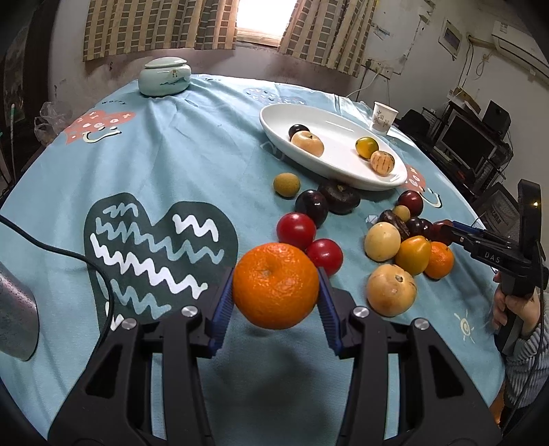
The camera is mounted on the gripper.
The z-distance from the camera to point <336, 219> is 22.1 cm.
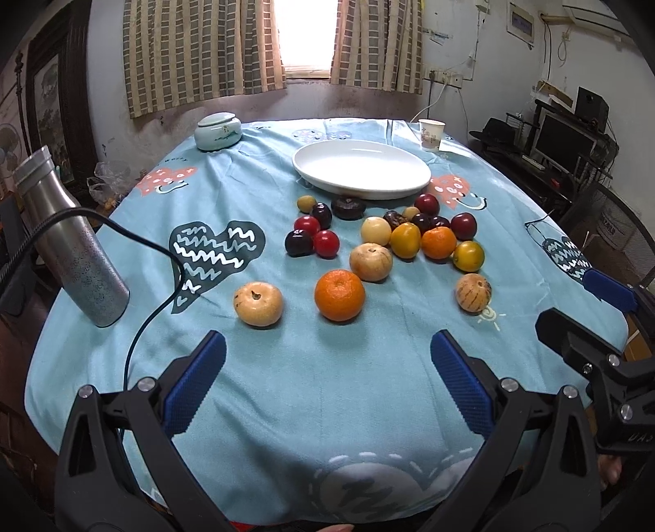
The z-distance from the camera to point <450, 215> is 37.3 cm.
